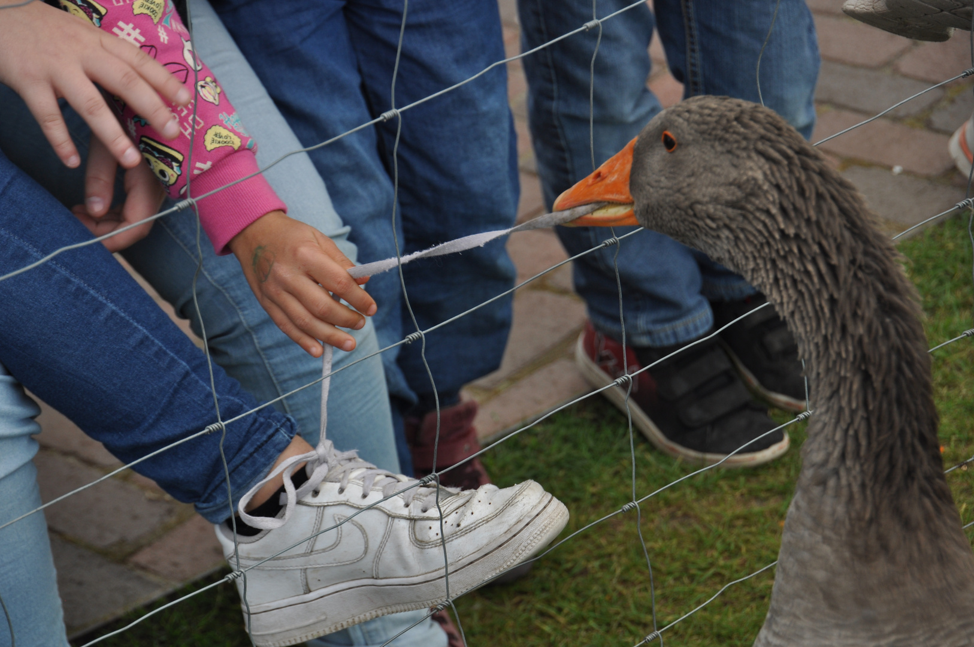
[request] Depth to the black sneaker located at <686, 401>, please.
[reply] 119.1 cm
